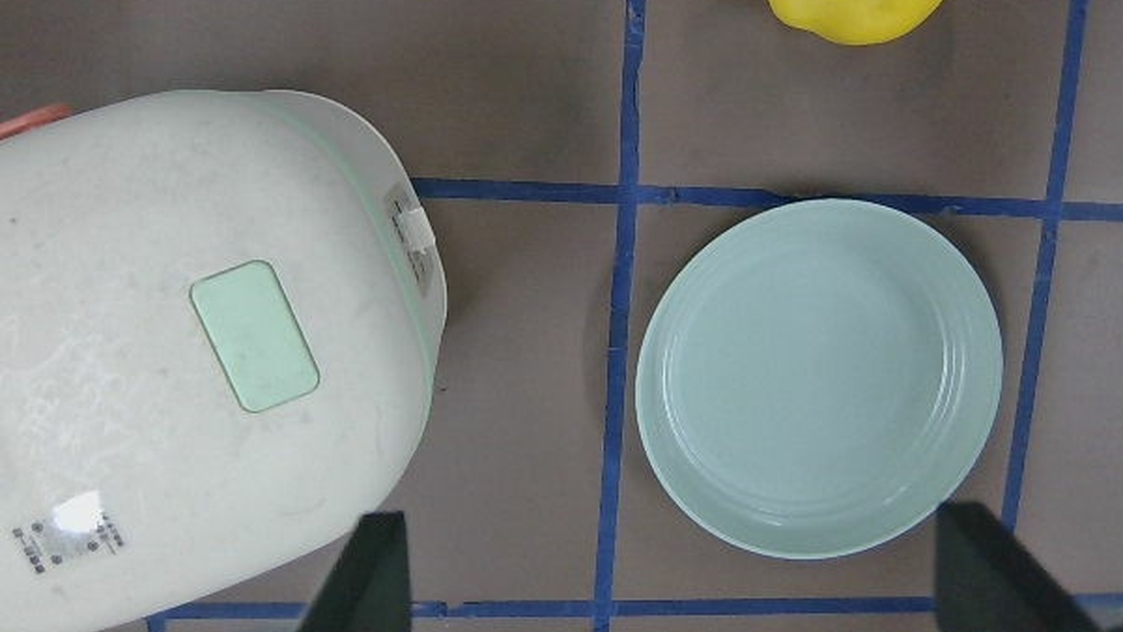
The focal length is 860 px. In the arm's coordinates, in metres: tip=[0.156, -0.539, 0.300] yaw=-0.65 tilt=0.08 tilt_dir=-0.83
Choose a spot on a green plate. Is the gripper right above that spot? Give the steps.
Green plate: pixel (819, 374)
Where the gripper would land: (580, 259)
Gap right in the image ≈ 0.130 m
Gap up in the image ≈ -0.068 m
Image right, in the arm's axes = (cos(yaw), sin(yaw)) = (cos(-0.65), sin(-0.65)) = (0.796, -0.605)
Image up, in the arm's axes = (-sin(yaw), cos(yaw)) = (0.605, 0.796)
Move = gap right × image right + gap up × image up = 0.130 × (0.796, -0.605) + (-0.068) × (0.605, 0.796) = (0.062, -0.133) m
Goal = tip + move = (0.156, -0.539) + (0.062, -0.133) = (0.218, -0.672) m
Length of the move = √(0.062² + (-0.133)²) = 0.147 m
Lined up (within 0.02 m)? 0.147 ≥ 0.02, so no
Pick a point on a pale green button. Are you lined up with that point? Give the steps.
Pale green button: pixel (243, 305)
Where the gripper would land: (580, 259)
Gap right in the image ≈ -0.113 m
Gap up in the image ≈ 0.021 m (measured in the arm's xy plane; from this camera angle, the point appears below the landing spot)
Image right, in the arm's axes = (cos(yaw), sin(yaw)) = (cos(-0.65), sin(-0.65)) = (0.796, -0.605)
Image up, in the arm's axes = (-sin(yaw), cos(yaw)) = (0.605, 0.796)
Move = gap right × image right + gap up × image up = -0.113 × (0.796, -0.605) + 0.021 × (0.605, 0.796) = (-0.077, 0.085) m
Goal = tip + move = (0.156, -0.539) + (-0.077, 0.085) = (0.079, -0.454) m
Length of the move = √((-0.077)² + 0.085²) = 0.115 m
Lined up (within 0.02 m)? 0.115 ≥ 0.02, so no
